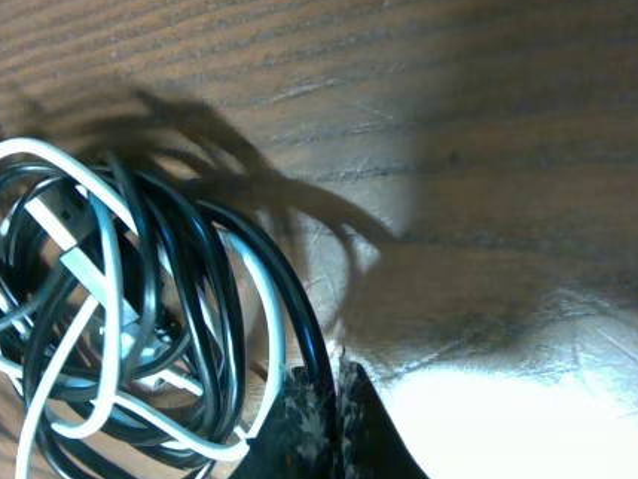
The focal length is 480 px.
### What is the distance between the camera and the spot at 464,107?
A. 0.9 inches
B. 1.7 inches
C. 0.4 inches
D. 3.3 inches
D. 3.3 inches

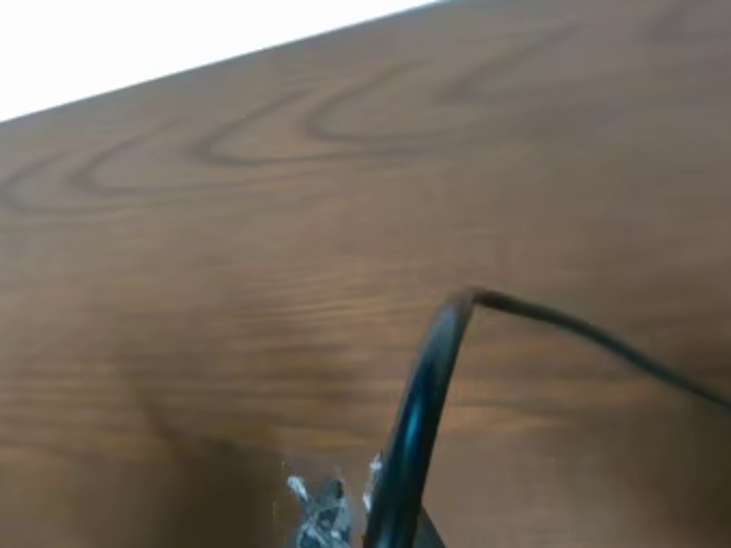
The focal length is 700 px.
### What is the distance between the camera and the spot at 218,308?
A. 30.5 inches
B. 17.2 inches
B. 17.2 inches

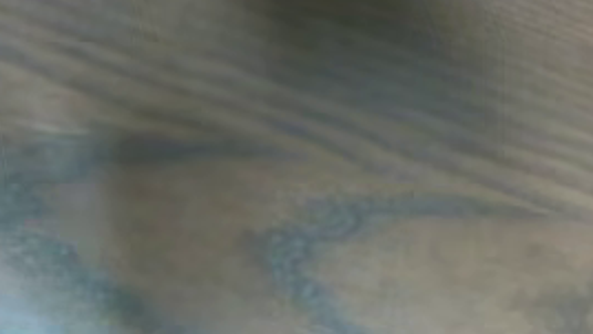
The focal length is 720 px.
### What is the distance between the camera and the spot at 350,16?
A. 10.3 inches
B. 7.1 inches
A. 10.3 inches

